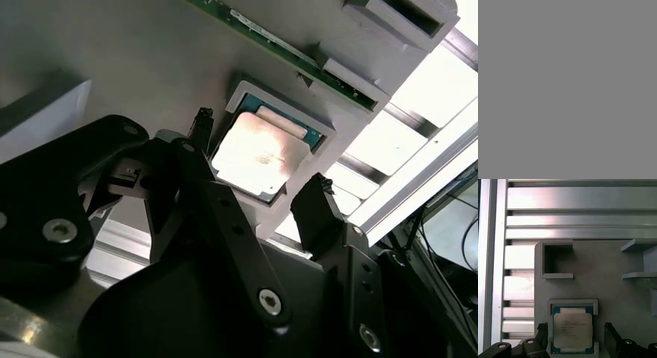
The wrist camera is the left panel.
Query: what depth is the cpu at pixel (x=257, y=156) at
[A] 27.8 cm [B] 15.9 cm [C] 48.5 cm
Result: [B]
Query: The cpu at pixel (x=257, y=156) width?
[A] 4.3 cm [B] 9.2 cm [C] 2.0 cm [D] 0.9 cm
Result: [A]
